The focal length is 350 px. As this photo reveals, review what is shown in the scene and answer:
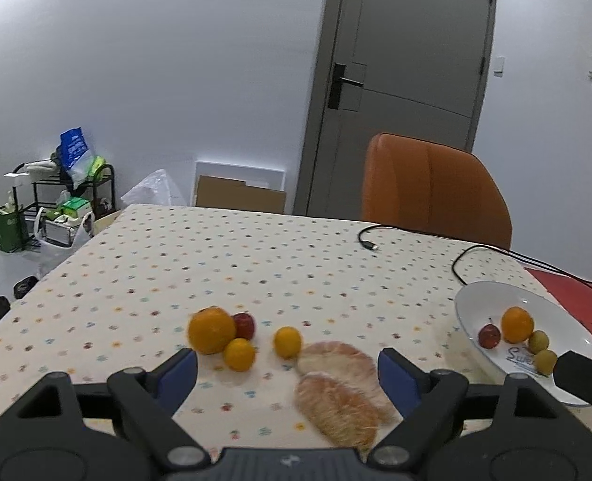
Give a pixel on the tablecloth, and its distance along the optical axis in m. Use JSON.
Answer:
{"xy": [152, 267], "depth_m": 0.374}

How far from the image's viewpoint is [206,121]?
1645 mm

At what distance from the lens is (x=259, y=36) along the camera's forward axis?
1.484 metres

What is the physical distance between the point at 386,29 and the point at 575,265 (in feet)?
4.395

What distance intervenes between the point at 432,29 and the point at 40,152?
227.4 cm

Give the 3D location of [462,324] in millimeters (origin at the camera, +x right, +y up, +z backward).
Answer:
(153, -74, -287)

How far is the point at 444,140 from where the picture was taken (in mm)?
1680

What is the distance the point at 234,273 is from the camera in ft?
1.280

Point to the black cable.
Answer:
[455,264]

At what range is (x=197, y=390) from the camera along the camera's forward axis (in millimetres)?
230

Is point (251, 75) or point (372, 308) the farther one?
point (251, 75)

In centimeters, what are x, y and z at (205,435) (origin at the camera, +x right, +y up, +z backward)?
(-5.8, -12.5, -19.6)

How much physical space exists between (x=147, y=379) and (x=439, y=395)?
3.39 inches

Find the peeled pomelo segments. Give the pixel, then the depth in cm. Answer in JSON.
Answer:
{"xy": [340, 394], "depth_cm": 22.3}

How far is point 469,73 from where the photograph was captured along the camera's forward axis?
1531mm

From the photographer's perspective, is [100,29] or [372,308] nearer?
[372,308]

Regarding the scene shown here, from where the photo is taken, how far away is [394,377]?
4.73 inches

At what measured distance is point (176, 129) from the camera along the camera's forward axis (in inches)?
64.98

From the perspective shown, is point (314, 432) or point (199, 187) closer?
point (314, 432)

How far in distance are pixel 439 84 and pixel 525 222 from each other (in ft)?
2.720
